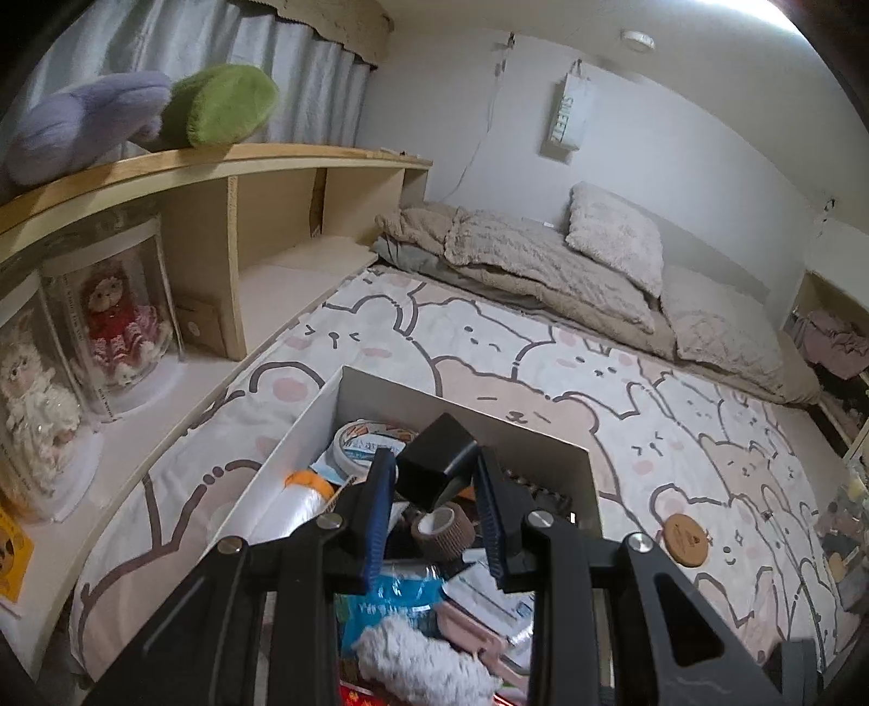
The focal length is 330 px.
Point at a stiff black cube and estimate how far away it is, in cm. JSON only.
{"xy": [435, 466], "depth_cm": 10.6}
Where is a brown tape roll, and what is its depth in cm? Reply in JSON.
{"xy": [441, 533], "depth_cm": 20.9}
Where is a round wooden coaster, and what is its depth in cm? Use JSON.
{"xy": [686, 540], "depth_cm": 33.0}
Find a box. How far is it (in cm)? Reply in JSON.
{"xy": [553, 464], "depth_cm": 31.3}
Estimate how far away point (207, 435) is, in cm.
31.3
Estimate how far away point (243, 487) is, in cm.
28.7
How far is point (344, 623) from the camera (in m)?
0.157
